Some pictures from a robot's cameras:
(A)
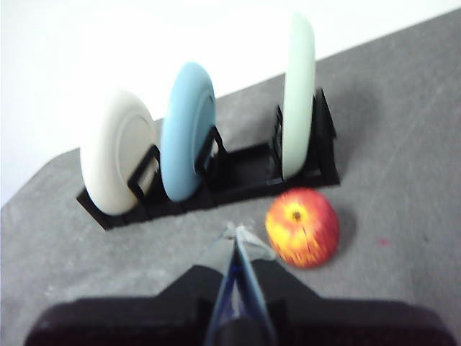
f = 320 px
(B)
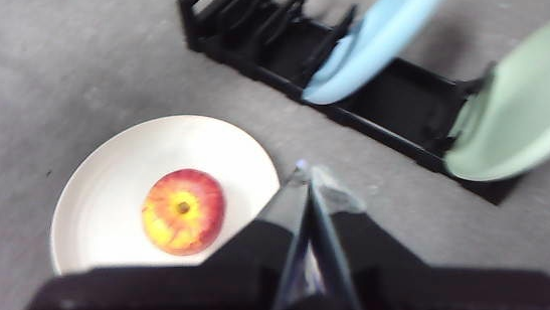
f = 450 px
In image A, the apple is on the right.
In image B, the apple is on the left.
